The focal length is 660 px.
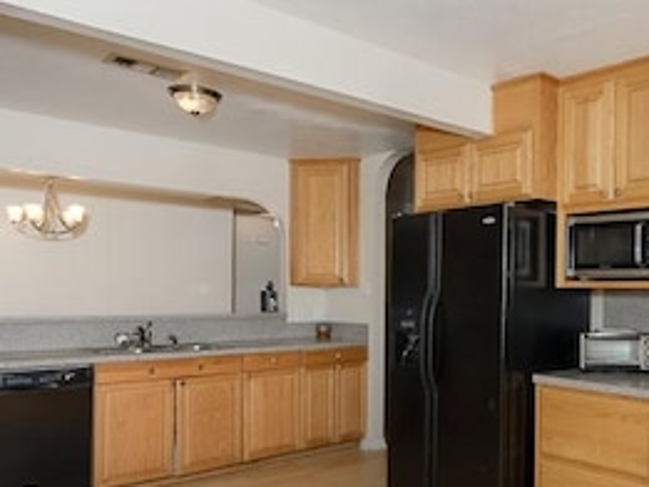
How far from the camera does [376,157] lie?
538cm

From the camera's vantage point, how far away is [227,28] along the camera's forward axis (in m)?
2.67

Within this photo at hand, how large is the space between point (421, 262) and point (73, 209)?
130 inches

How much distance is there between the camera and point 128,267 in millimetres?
6167

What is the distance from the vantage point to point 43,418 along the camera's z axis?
4.19 m

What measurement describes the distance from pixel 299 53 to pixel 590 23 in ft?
3.84

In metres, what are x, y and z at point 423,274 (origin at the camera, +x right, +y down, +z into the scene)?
(0.56, 0.17, 3.59)

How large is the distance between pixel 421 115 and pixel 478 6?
0.75 metres

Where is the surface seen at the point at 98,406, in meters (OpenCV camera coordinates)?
(-1.29, 1.00, 4.45)

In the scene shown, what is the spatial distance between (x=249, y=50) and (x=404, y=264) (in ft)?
4.91

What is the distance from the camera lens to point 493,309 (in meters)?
3.16

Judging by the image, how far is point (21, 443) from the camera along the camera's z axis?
4124 millimetres

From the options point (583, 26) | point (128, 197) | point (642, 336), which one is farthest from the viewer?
point (128, 197)

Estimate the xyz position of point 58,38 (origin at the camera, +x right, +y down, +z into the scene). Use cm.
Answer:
(-106, -86, 331)

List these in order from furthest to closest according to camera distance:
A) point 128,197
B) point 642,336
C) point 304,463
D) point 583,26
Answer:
point 128,197 > point 304,463 > point 642,336 > point 583,26

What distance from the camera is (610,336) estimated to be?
3107mm

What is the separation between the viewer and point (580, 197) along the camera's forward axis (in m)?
3.08

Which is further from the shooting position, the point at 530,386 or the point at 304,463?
the point at 304,463

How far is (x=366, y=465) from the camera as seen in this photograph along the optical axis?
489cm

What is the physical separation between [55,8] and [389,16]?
111 cm

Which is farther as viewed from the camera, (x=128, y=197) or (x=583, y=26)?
(x=128, y=197)

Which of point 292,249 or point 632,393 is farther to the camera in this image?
point 292,249

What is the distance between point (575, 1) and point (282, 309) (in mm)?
4028
